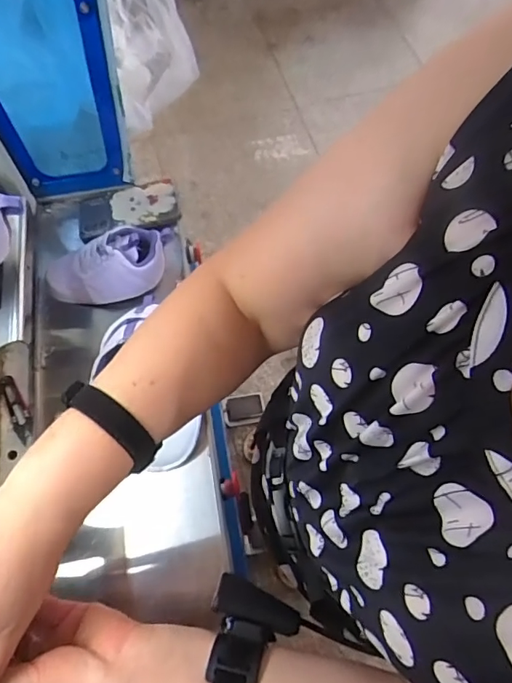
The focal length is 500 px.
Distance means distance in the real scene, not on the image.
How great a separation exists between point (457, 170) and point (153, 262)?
546mm

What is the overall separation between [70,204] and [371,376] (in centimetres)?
72.5

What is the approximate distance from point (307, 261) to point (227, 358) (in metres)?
0.10

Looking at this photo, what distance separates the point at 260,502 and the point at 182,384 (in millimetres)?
194

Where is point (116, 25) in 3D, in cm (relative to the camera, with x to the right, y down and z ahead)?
(-23.0, -51.7, 81.5)

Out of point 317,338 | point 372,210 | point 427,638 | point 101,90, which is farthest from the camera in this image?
point 101,90

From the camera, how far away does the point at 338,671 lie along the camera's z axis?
1.154 ft

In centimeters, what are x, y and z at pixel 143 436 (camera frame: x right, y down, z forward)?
(-8.2, 6.9, 36.1)

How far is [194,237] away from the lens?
1.88 meters

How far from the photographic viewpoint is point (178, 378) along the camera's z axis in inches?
14.50

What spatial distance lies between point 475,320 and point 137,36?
836 mm

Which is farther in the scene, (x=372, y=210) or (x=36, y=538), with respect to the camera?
(x=36, y=538)

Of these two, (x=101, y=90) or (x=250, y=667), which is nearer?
(x=250, y=667)

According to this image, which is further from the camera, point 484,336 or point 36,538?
point 36,538

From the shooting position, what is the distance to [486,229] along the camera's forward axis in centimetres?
22.3

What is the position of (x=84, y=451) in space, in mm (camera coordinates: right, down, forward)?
(-116, 74, 337)

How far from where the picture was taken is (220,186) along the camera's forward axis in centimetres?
190.8

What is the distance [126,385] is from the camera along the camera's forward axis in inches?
14.07

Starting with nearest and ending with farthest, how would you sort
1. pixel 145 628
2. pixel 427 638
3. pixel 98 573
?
pixel 427 638 → pixel 145 628 → pixel 98 573

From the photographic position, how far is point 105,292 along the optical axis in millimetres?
729

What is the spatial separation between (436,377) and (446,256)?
58mm

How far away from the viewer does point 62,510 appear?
1.084 feet

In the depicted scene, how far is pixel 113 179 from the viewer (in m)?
0.82
